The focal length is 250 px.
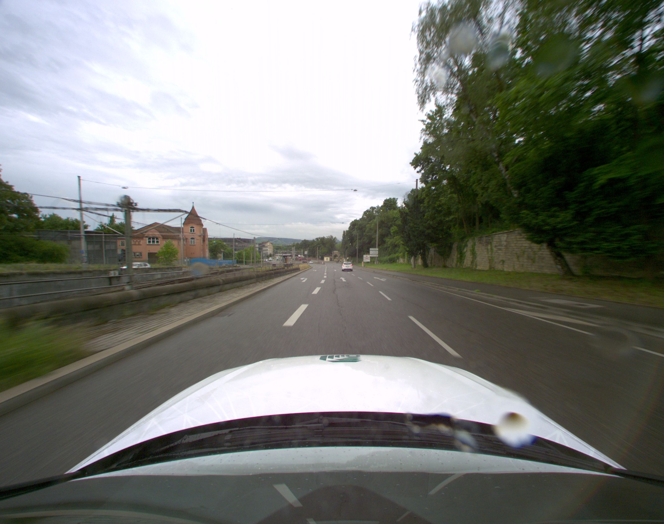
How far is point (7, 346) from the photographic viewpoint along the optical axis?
326cm

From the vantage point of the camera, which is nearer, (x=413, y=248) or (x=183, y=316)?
(x=183, y=316)

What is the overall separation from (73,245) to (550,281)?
218 ft

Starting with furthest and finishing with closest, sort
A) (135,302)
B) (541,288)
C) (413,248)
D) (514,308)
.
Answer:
(413,248)
(541,288)
(514,308)
(135,302)

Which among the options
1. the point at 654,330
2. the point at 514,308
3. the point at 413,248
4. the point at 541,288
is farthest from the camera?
the point at 413,248

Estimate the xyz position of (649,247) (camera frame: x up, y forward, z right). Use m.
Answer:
(0.55, 10.69, 13.46)

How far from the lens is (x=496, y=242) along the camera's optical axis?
2038 cm

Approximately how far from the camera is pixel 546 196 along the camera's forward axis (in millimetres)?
10719

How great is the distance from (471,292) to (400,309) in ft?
17.4

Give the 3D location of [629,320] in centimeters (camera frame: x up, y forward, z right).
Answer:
(-129, 540, 636)

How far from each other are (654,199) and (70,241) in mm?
70478

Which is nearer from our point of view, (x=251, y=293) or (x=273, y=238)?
(x=251, y=293)

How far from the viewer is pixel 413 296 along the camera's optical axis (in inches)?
404

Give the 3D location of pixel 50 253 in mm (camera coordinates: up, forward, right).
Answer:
(1087, 36550, -42124)

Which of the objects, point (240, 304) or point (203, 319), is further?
point (240, 304)

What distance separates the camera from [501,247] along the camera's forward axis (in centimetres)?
1977

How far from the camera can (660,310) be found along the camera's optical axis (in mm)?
6232

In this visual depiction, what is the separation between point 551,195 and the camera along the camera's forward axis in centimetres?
1259

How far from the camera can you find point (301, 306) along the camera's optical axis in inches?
328

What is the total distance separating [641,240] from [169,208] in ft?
80.7

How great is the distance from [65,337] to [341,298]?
25.0 feet

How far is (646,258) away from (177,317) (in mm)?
16442

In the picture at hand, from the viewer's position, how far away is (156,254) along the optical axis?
180 ft
